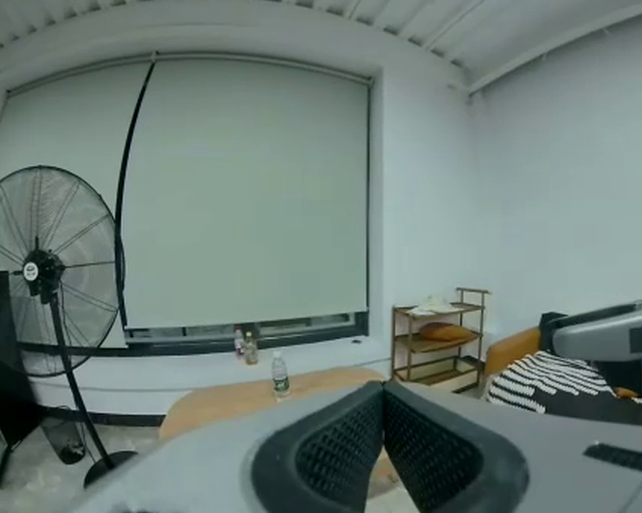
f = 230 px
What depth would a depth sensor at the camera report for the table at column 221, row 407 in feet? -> 2.9 feet
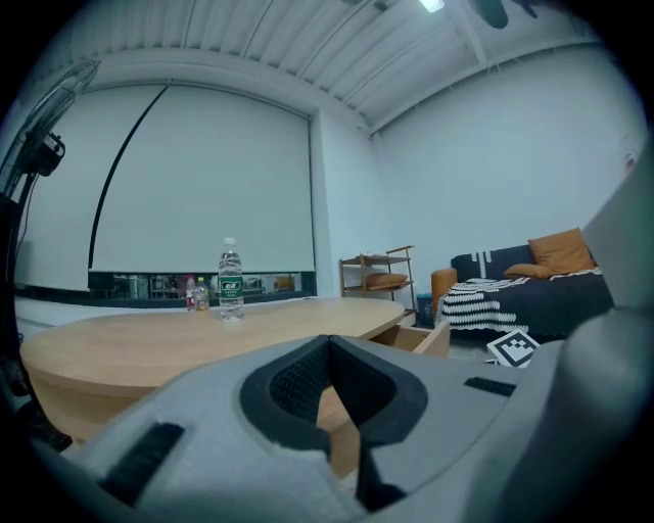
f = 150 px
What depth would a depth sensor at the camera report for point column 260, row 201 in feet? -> 3.8 feet
